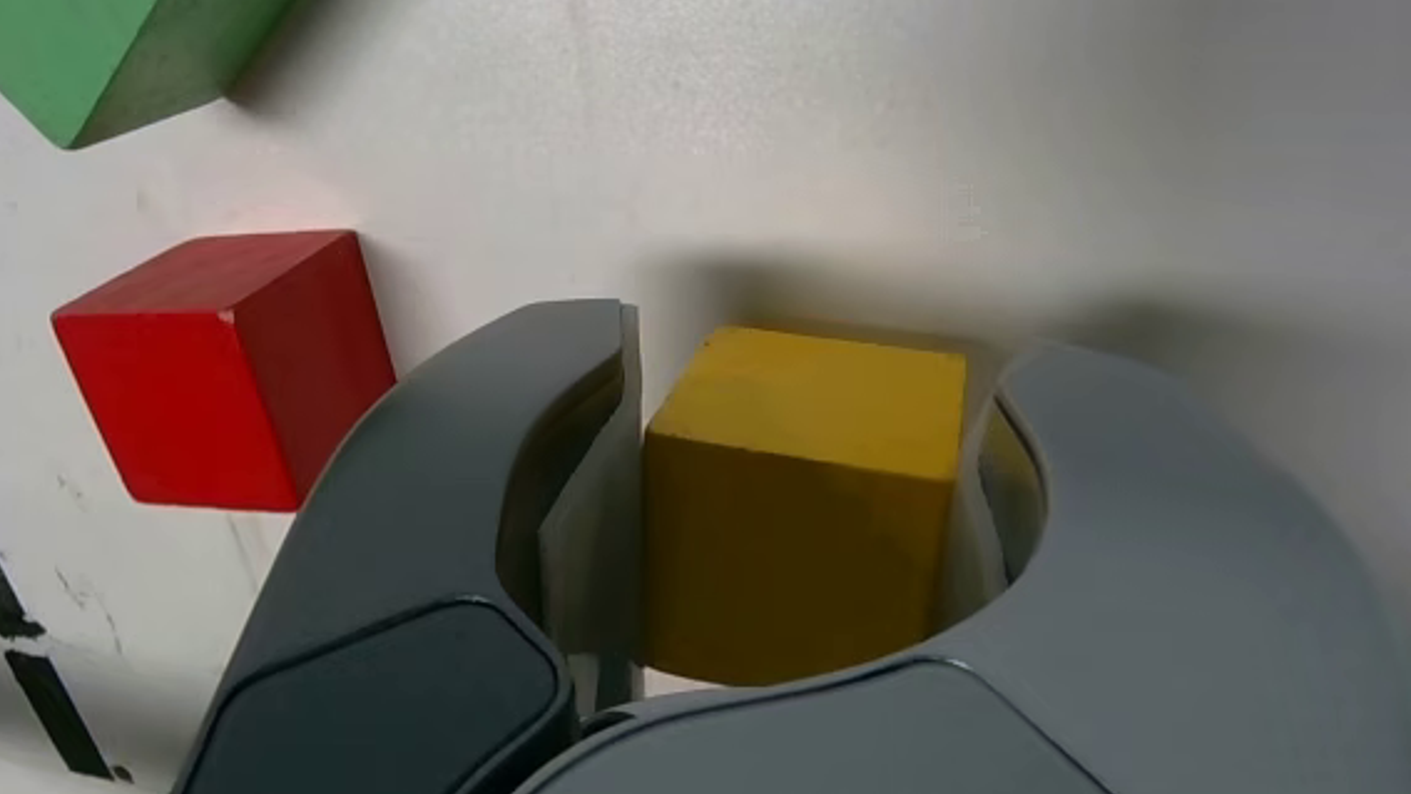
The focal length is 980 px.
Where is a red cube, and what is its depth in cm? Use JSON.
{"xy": [225, 359], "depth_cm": 16.3}
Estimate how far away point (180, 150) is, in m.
0.193
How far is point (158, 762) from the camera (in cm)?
31.8
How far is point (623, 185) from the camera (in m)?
0.170
